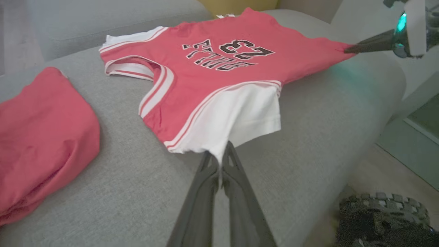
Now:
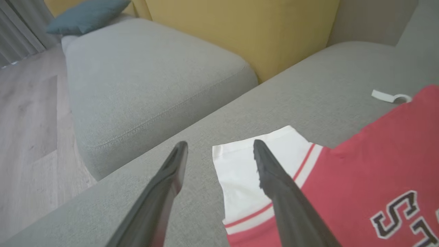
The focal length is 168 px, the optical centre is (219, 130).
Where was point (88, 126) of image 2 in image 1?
[54, 24]
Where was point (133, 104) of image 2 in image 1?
[100, 14]
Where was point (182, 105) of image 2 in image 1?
[143, 25]
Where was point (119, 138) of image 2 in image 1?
[84, 37]
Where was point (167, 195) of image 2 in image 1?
on the gripper
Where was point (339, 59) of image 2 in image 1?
[271, 14]
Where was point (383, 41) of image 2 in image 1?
[311, 16]
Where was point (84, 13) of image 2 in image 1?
out of view
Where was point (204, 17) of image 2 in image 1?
out of view
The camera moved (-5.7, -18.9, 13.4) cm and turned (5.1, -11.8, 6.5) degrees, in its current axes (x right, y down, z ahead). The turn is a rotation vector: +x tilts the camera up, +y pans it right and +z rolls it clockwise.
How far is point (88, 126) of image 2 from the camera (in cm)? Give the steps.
In image 1: (54, 24)
Lens distortion: too large to triangulate
Estimated depth ≈ 40.6 cm
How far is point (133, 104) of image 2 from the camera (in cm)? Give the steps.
In image 1: (100, 14)
Lens distortion: too large to triangulate
Estimated depth ≈ 42.4 cm
